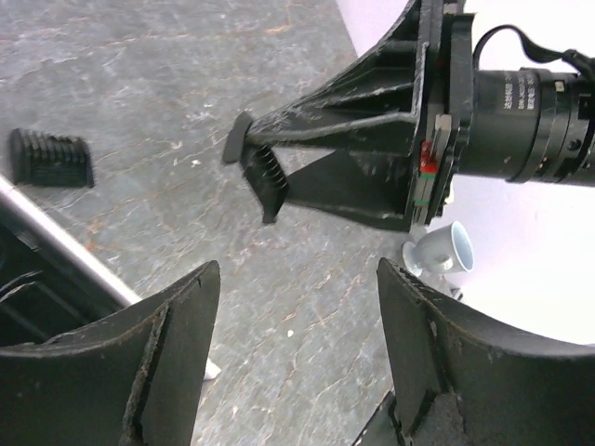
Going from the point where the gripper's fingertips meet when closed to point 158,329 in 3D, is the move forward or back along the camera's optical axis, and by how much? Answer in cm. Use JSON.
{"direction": "back", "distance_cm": 6.4}

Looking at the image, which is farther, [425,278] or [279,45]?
[425,278]

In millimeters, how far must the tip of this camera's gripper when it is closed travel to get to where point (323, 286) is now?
314

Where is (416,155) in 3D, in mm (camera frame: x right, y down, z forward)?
(55, -34, 178)

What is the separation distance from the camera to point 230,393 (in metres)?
0.319

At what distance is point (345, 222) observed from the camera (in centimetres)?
53.3

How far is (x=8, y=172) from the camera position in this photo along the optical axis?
24.4cm

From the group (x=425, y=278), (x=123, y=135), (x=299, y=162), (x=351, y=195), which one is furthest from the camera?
(x=425, y=278)

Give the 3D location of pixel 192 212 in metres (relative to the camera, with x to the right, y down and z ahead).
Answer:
(-0.104, -0.011, 0.345)

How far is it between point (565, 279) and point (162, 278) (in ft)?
2.333

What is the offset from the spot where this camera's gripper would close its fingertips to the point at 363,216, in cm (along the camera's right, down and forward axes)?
(3.7, -2.3, 6.5)

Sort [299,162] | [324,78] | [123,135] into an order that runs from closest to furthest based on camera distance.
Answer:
[123,135] → [299,162] → [324,78]

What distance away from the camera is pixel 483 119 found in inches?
6.91

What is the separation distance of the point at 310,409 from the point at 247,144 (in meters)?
0.309

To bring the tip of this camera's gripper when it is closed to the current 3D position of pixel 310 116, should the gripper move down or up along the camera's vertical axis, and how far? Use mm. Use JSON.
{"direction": "up", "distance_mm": 72}

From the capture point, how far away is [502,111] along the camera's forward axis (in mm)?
173

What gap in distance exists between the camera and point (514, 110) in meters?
0.173

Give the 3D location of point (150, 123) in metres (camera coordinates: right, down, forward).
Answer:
(-0.142, -0.094, 0.337)

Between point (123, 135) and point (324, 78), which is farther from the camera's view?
point (324, 78)

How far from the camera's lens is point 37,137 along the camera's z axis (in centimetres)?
25.9

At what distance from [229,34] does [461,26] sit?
13.86 inches

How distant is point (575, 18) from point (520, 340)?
0.731 meters

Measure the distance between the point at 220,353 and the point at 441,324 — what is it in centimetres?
27.7

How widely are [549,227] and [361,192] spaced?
0.614 m

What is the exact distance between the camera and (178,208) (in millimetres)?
334

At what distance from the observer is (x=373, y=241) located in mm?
578

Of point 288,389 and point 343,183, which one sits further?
point 288,389
